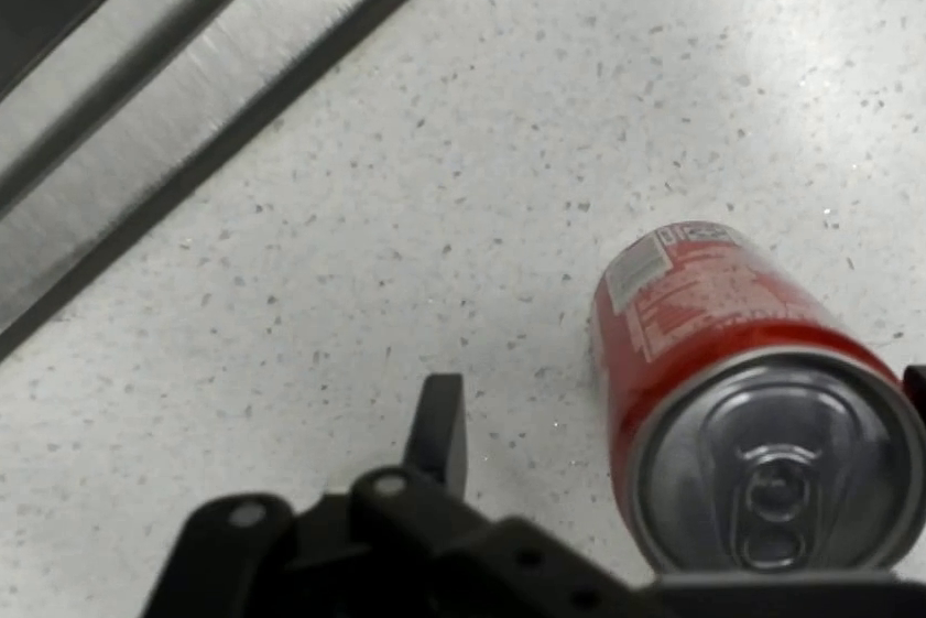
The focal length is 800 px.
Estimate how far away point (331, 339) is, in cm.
24.1
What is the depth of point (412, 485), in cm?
11.4
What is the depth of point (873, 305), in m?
0.241
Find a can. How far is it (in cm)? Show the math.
Position in the image: (769, 437)
Endpoints: (608, 421), (897, 377)
Size in pixels = sqrt((897 - 608)^2 + (421 - 377)^2) = 292 px
Actual size: about 5.0 cm
Depth = focal length * actual size / size in pixels = 800 * 5.0 / 292 = 13.7 cm
